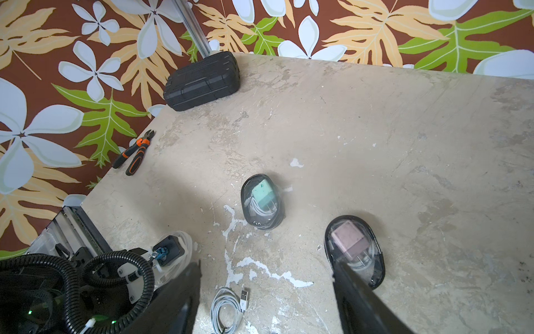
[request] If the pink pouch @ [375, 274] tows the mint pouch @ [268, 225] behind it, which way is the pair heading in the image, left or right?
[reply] Right.
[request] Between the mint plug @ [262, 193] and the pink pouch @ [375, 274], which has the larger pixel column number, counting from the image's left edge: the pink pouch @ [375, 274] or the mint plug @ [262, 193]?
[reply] The pink pouch.
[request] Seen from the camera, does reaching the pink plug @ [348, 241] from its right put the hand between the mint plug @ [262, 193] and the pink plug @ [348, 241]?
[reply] No.
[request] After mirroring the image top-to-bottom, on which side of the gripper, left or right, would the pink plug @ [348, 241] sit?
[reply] Right.
